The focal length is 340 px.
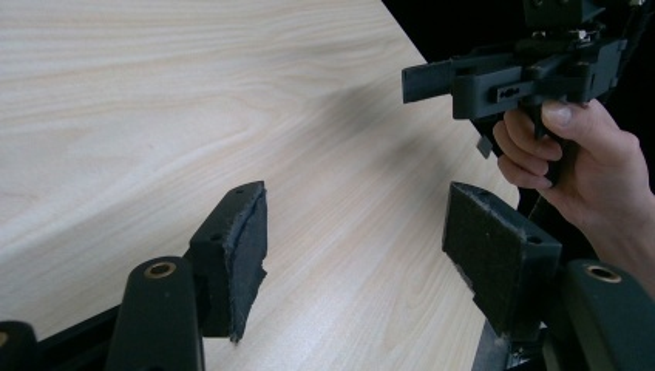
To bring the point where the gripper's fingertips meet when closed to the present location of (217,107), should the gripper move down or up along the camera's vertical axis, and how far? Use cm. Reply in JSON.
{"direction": "up", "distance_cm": 5.4}

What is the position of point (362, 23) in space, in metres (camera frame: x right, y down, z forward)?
(0.042, -0.187, 0.387)

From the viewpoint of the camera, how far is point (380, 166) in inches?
11.20

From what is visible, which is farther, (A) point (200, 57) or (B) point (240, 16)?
(B) point (240, 16)

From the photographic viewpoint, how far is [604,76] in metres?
0.193

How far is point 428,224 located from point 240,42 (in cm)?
21.1

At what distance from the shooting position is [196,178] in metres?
0.177

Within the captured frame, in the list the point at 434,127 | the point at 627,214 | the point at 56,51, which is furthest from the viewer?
the point at 434,127

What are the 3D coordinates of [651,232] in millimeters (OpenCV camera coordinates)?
(245, 36, 251)

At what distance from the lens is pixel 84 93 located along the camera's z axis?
0.526 feet

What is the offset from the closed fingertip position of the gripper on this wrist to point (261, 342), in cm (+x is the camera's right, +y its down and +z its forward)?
(-4.1, 6.9, 4.7)

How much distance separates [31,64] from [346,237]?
0.188 m

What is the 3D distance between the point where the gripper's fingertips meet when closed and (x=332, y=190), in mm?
123

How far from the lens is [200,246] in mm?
70

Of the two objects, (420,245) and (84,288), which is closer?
(84,288)

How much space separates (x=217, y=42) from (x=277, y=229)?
0.138m

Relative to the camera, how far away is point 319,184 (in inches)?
9.07

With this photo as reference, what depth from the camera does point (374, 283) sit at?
0.221 metres

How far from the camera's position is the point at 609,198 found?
0.807 feet

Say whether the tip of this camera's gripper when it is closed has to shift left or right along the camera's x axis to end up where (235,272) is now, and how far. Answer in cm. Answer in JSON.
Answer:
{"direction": "left", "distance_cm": 3.1}

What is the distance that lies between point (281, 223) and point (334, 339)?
7.1 centimetres

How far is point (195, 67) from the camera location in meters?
0.209

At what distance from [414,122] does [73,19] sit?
294mm

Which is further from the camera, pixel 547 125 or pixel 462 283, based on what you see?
pixel 462 283

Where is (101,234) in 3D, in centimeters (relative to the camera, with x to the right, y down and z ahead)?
(-9.4, 2.1, 13.9)

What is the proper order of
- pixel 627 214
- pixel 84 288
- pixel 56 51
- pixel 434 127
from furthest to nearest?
pixel 434 127 → pixel 627 214 → pixel 56 51 → pixel 84 288

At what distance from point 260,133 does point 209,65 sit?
0.055 meters
